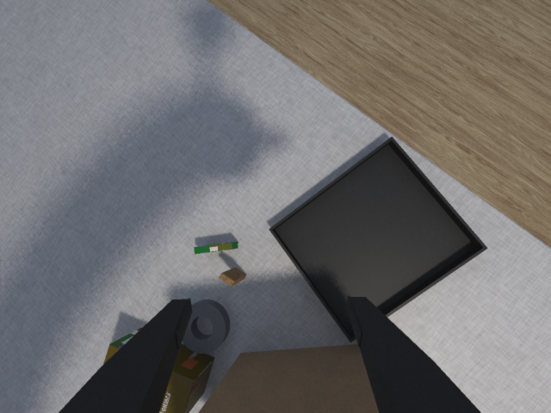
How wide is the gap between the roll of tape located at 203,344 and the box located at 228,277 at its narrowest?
Roughly 5 centimetres

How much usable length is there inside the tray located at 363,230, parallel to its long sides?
Roughly 19 centimetres

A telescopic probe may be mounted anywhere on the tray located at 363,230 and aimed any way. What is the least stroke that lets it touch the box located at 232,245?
Roughly 5 centimetres

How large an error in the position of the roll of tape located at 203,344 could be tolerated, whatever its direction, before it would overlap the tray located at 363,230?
Roughly 12 centimetres

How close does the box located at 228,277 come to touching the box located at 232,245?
Roughly 3 centimetres

